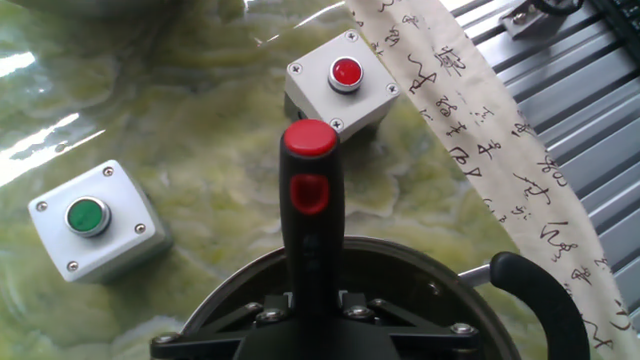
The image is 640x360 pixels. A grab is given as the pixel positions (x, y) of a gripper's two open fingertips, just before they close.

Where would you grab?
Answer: [[44, 252], [154, 192]]

